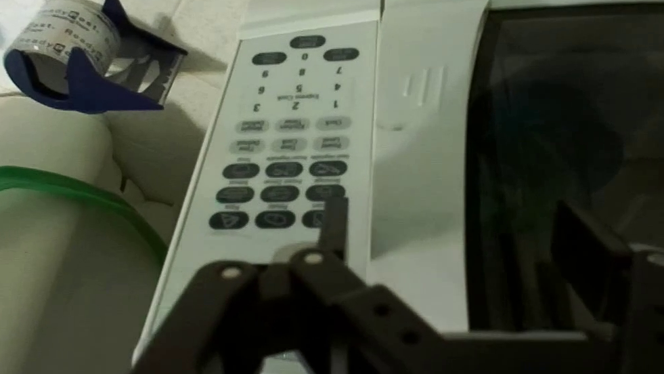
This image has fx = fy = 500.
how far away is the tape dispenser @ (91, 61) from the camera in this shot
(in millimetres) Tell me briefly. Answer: About 303 mm.
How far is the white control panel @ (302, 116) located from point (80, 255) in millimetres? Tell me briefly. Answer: Roughly 243 mm.
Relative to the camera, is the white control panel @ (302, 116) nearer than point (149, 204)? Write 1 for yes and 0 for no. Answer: 1
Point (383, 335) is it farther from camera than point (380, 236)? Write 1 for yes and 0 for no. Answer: 0
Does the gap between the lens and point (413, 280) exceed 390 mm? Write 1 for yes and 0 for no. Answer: 0
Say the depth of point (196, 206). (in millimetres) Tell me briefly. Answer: Looks like 204 mm.
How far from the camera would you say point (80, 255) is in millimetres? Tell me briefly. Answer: About 377 mm.
